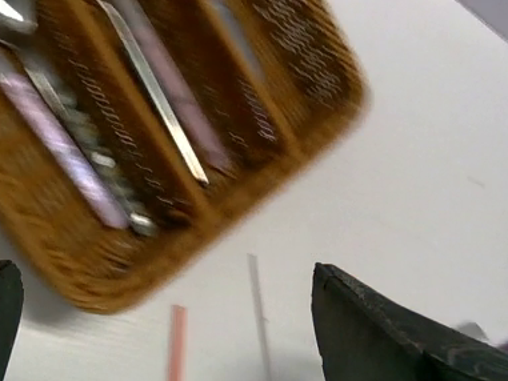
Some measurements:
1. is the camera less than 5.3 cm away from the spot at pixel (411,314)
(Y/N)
N
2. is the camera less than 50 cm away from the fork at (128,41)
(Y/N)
Y
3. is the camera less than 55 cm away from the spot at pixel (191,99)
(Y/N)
Y
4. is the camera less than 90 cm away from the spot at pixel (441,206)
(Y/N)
Y
